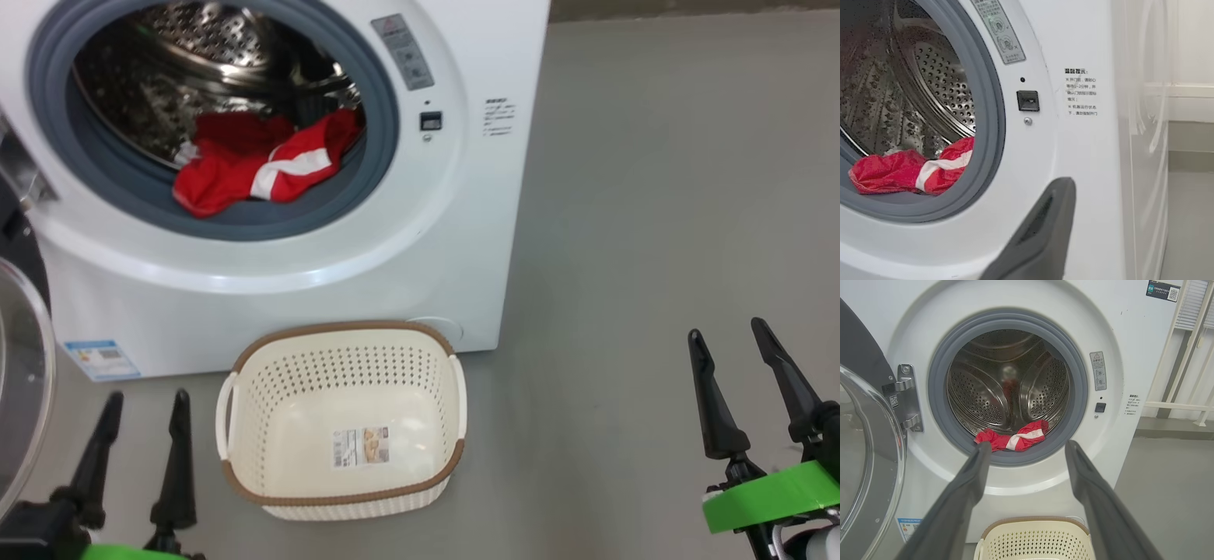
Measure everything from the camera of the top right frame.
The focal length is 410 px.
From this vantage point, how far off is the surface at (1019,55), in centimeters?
approx. 42.5 cm
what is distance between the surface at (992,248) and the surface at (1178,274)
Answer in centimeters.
approx. 45.7 cm
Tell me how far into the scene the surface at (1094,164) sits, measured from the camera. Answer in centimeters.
approx. 41.5 cm
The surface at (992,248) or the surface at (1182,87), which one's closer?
the surface at (992,248)
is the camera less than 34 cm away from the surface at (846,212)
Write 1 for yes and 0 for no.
0
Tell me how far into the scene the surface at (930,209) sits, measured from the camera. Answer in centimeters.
approx. 55.3 cm
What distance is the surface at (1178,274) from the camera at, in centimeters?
approx. 79.4 cm
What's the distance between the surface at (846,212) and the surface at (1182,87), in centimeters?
approx. 104.0 cm
